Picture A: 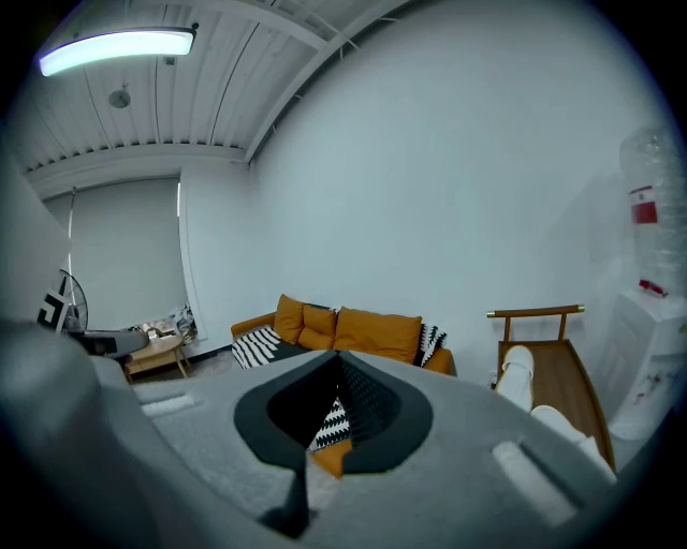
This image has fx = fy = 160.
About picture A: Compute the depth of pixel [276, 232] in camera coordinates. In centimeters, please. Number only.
165.5
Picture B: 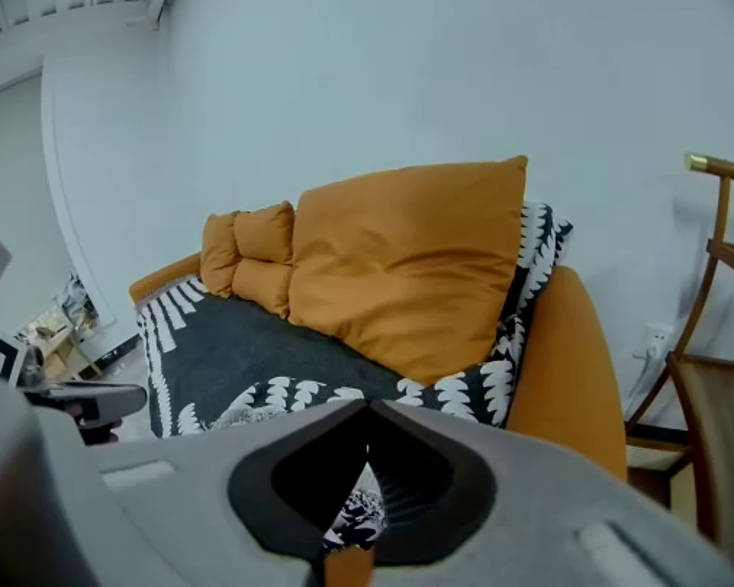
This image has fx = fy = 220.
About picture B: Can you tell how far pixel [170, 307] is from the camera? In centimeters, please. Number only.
81.3
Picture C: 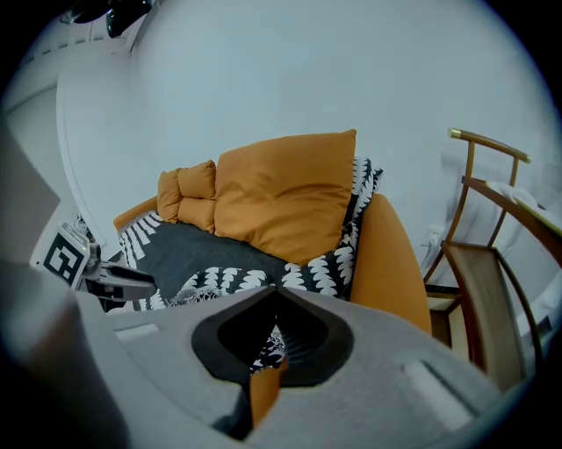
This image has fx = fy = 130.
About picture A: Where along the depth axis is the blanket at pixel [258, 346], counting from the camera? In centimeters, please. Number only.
120.4
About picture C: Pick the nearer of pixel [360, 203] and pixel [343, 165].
pixel [343, 165]
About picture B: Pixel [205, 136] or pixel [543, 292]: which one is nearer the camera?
pixel [543, 292]
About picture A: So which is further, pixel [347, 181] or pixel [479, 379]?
pixel [347, 181]
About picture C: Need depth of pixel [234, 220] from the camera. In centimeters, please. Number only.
44.9
